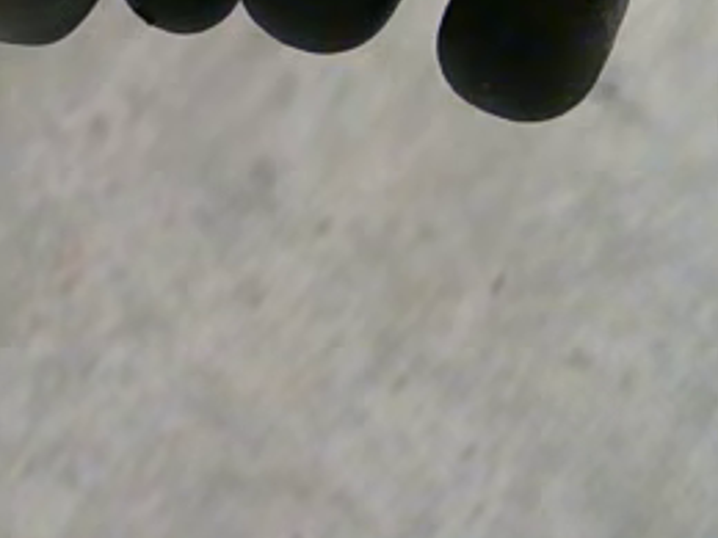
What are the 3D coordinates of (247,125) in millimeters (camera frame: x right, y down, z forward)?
(-65, -84, 632)

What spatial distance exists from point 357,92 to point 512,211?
0.354 ft

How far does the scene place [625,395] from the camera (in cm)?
62.1

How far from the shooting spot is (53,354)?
2.117ft

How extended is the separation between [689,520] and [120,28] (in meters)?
0.412

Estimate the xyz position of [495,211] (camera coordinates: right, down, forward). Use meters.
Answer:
(0.074, -0.033, 0.623)

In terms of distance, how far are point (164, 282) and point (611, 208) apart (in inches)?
9.96

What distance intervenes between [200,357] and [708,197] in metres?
0.291

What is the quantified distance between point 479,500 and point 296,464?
10.0 cm

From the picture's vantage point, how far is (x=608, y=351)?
0.621 meters

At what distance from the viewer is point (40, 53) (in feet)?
2.097

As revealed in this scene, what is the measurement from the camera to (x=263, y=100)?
2.071 feet

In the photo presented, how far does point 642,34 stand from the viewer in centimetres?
61.5

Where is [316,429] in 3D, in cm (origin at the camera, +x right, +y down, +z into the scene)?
(-2.6, 8.9, 63.4)

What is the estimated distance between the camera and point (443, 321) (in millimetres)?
627

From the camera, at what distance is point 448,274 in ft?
2.053

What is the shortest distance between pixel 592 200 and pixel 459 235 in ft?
0.240

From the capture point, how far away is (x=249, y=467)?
63.7cm
